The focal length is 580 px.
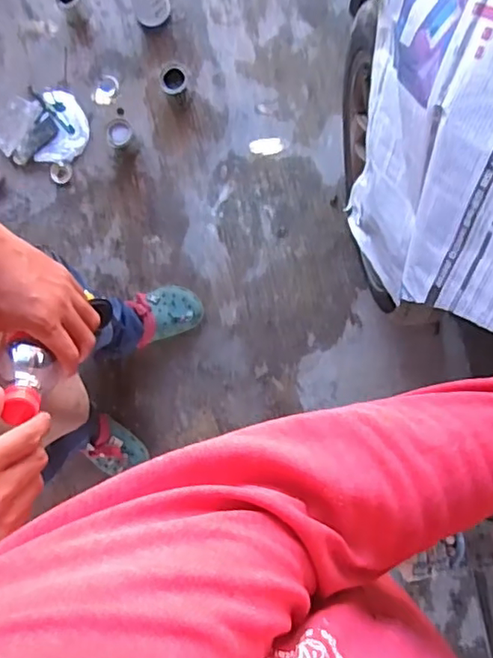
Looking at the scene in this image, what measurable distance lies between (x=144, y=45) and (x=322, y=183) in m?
0.542

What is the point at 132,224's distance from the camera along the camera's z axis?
143.1 cm

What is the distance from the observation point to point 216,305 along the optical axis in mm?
1397

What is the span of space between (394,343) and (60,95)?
986 millimetres

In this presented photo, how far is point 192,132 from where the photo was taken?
142.8 cm

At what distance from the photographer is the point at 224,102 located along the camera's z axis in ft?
4.683

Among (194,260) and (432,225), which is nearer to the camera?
(432,225)

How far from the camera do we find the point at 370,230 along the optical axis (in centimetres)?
94.4

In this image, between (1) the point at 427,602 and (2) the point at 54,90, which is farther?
(2) the point at 54,90

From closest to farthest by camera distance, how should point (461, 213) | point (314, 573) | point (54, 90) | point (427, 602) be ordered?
point (314, 573), point (461, 213), point (427, 602), point (54, 90)

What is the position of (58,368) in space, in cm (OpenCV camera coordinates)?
(-16.3, 3.5, 49.4)

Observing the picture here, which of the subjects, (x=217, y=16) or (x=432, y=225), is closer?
(x=432, y=225)

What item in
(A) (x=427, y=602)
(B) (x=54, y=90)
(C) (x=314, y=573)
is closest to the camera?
(C) (x=314, y=573)

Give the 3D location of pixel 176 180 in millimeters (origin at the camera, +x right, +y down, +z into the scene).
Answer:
(-171, -347, 1426)

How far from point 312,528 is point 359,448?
0.057 metres

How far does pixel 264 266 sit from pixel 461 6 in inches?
30.60

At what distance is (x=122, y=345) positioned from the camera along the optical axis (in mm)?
1265

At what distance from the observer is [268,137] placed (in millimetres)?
1421

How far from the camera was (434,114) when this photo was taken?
0.705 m

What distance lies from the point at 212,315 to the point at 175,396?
21.1cm

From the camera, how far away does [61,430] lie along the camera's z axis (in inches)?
24.41

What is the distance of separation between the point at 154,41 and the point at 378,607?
1418mm

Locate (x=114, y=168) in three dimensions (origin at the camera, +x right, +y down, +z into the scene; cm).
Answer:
(-32.2, -38.0, 143.1)
